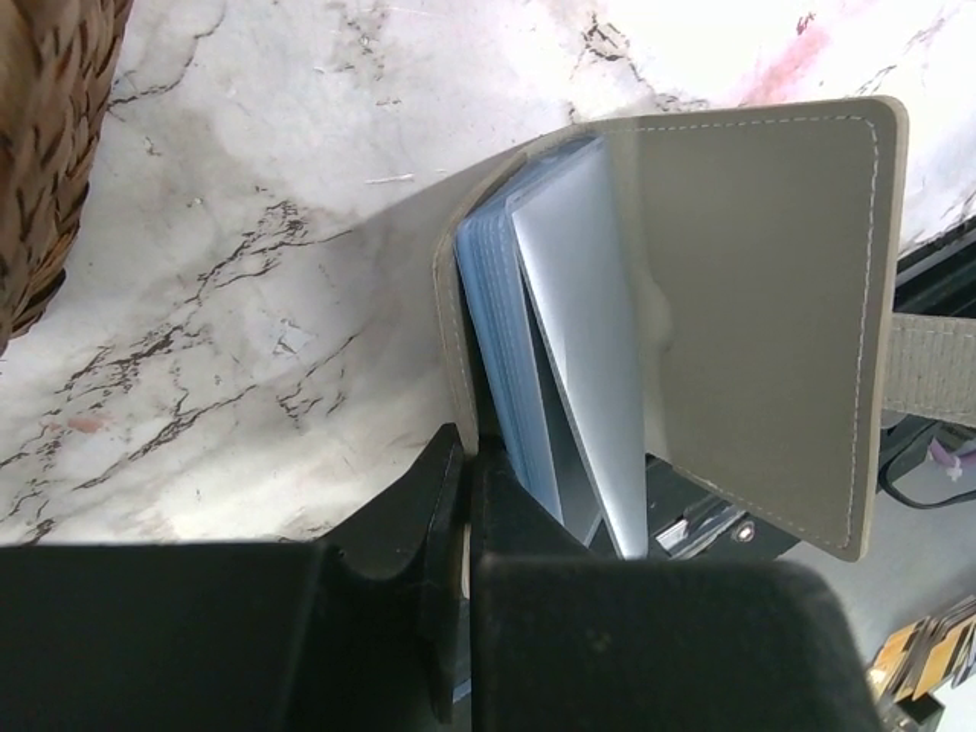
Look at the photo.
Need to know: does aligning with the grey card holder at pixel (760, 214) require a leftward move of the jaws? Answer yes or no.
no
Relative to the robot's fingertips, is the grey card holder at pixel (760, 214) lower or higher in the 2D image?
The grey card holder at pixel (760, 214) is higher in the 2D image.
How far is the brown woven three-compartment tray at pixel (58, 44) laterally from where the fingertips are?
That's 3.8 cm to the left.
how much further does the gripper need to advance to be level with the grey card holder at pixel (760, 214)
Around 2.4 cm forward.
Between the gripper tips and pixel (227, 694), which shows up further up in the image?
The gripper tips are further up in the image.
